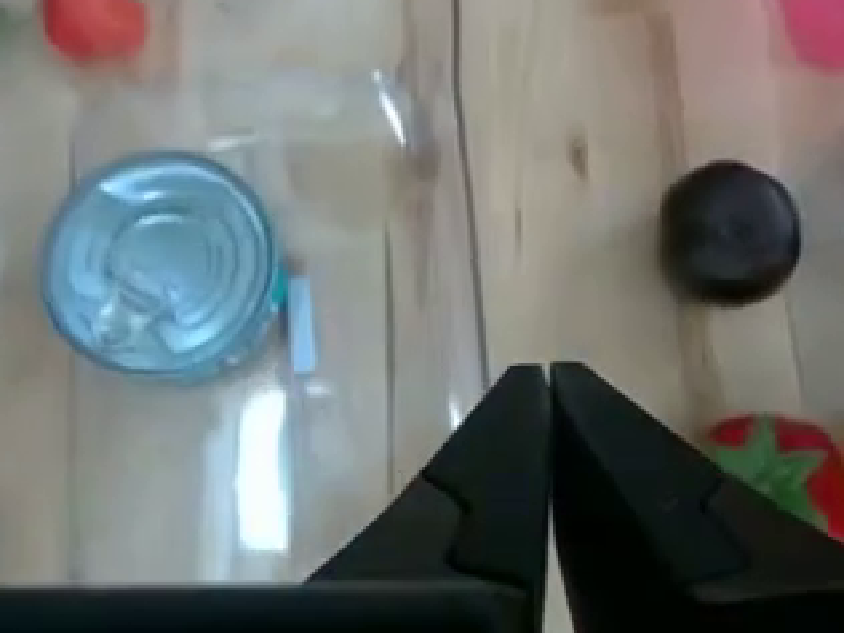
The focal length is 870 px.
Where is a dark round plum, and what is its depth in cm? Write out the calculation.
Pixel: (727, 215)
Edge pixels: (730, 161), (730, 305)
Apparent size = 305 - 161 = 144 px
Physical size: about 5.5 cm
Distance = focal length * physical size / apparent size = 870 * 5.5 / 144 = 33.2 cm
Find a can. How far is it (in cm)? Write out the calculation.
Pixel: (161, 260)
Edge pixels: (44, 265), (281, 265)
Apparent size = 281 - 44 = 237 px
Physical size: about 8.5 cm
Distance = focal length * physical size / apparent size = 870 * 8.5 / 237 = 31.2 cm
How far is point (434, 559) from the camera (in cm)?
6.1
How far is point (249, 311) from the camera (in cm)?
31.8
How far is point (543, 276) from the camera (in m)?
0.366
